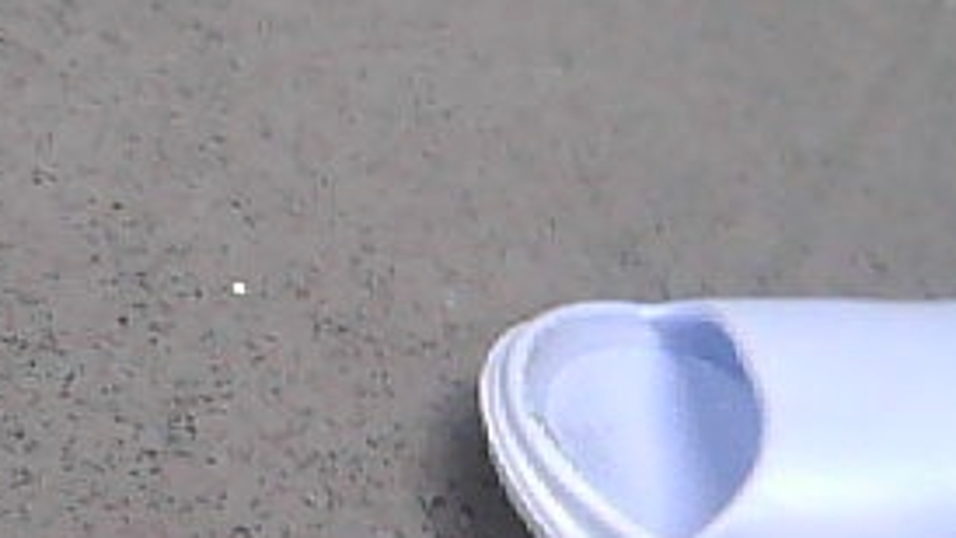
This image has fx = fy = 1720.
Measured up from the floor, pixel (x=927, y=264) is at 0.000 meters.
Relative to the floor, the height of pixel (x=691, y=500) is 0.023 meters.
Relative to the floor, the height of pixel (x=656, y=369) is 0.020 meters.
